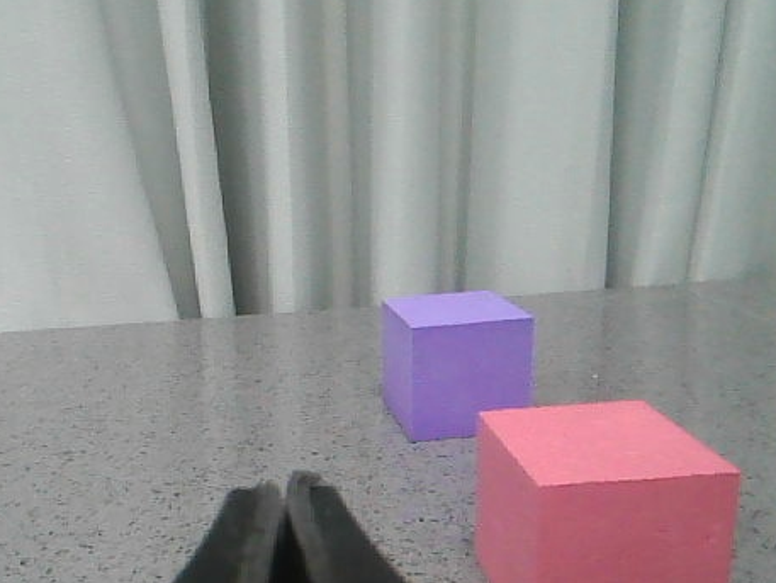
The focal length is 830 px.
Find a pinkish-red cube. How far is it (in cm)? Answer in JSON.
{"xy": [605, 529], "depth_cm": 24.2}
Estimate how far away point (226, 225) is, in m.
0.67
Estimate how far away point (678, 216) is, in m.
0.68
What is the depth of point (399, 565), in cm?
30.8
